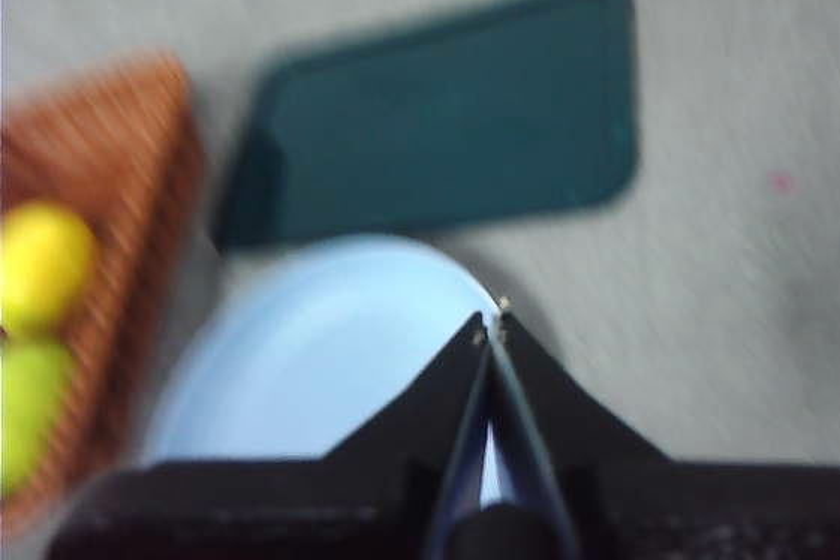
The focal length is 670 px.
Would lifting the lemon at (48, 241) straight up in the picture leave it on the right side of the image?
=> no
If a pan meant to centre the lemon went the wrong way, which edge of the view would the lemon drift toward, left or right?
=> left
If you cut the photo in half but wanted to keep the green fruit at (38, 366), which half would you keep, right or left?
=> left
Scanning this photo from top to bottom, which of the lemon or the green fruit at (38, 366) do you reach last?
=> the green fruit
